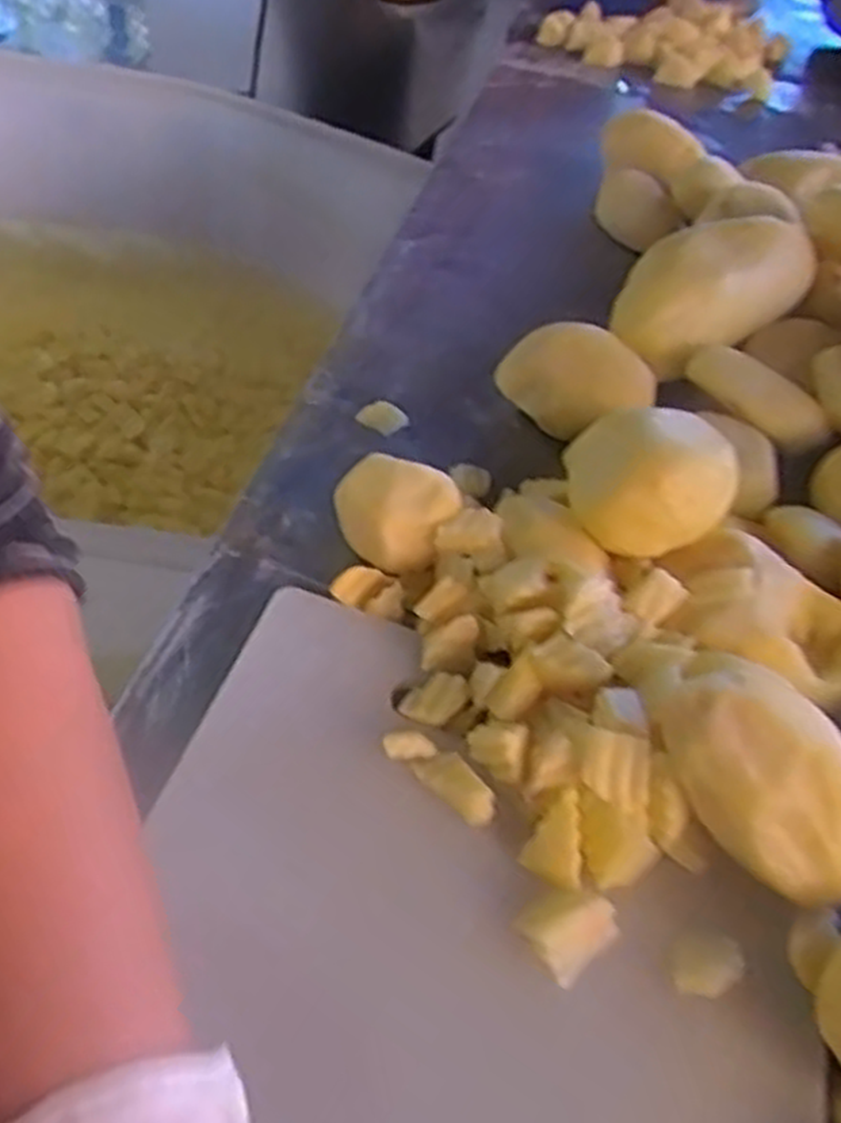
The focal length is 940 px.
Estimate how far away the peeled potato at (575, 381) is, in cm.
54.6
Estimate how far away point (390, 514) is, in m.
0.443
